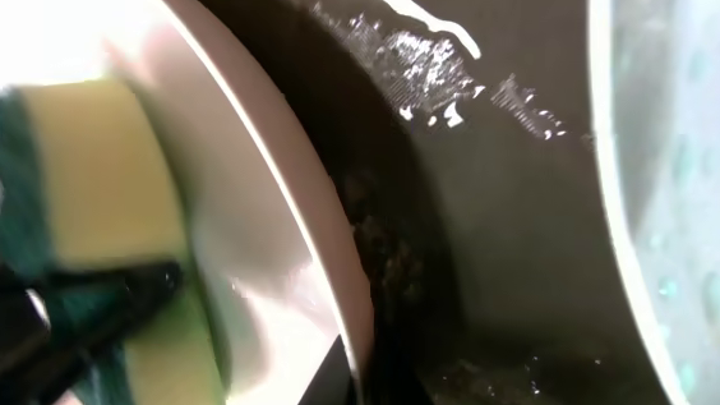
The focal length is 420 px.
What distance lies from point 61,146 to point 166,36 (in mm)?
35

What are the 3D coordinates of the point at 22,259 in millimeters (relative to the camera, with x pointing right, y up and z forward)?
(-74, -13, 92)

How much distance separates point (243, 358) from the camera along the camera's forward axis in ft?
0.41

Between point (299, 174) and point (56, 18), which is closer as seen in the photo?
point (299, 174)

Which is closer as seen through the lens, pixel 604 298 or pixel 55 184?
pixel 604 298

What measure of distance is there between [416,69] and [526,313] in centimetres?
4.7

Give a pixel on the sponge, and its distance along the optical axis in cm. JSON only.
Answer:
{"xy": [91, 188], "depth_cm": 9.6}

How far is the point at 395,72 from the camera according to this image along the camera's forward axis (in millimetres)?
73

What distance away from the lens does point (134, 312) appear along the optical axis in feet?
0.38

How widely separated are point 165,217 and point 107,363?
4.6cm

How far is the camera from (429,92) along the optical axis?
2.79 inches

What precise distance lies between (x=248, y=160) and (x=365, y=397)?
5.8 cm

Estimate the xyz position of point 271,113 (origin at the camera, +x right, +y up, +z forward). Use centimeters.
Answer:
(-1.8, 1.8, 8.2)

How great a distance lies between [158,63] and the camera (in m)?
0.10

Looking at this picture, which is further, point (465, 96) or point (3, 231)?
point (3, 231)

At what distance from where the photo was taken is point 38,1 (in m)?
0.12

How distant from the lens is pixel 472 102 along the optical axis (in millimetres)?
67

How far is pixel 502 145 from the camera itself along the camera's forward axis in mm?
67
